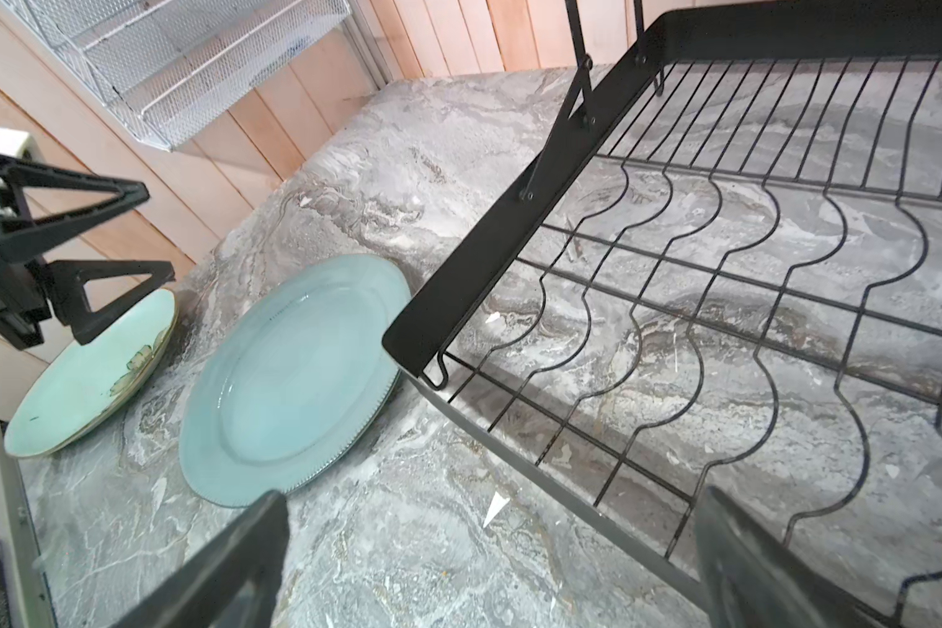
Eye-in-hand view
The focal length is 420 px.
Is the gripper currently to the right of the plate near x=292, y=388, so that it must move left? Yep.
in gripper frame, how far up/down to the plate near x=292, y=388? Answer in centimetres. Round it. Down: 16 centimetres.
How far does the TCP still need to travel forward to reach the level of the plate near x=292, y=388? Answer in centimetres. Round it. 22 centimetres.
